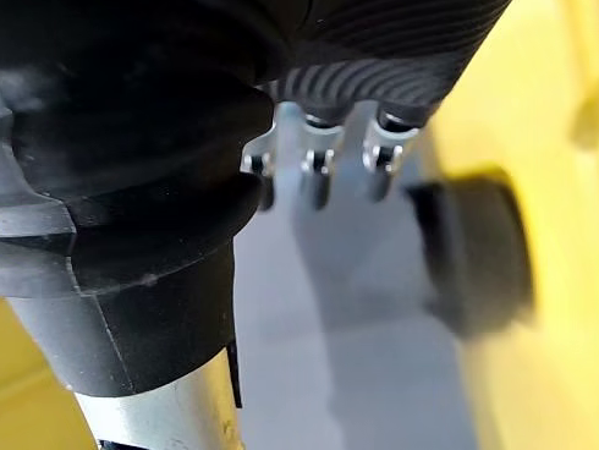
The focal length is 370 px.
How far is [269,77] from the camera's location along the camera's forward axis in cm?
7.1

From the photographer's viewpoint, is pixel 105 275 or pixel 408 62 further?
pixel 408 62

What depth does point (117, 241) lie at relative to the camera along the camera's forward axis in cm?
5.9

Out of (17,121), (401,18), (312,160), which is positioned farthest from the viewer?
(312,160)

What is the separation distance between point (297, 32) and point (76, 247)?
53mm

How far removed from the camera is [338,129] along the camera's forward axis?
16.7 centimetres

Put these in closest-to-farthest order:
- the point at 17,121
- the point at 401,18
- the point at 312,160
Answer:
the point at 17,121 → the point at 401,18 → the point at 312,160

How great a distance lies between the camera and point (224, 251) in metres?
0.079

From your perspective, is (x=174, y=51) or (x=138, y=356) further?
(x=138, y=356)

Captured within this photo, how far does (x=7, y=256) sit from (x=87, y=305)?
16 millimetres

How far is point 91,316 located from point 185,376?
0.090ft

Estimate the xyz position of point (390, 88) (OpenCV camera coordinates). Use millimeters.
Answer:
(22, -33, 96)

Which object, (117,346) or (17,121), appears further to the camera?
(117,346)

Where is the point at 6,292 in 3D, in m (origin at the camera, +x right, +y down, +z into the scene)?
(-0.050, 0.011, 0.058)

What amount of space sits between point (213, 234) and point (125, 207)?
1.6 centimetres

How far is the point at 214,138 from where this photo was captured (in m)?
0.062

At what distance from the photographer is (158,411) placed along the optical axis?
0.084 metres

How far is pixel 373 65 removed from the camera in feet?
0.276

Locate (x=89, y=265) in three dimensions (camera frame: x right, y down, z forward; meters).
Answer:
(-0.034, 0.007, 0.058)

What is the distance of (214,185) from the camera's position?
0.223 feet

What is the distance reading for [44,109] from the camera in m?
0.048

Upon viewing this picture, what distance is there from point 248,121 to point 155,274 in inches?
1.27

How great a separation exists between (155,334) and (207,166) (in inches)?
1.49
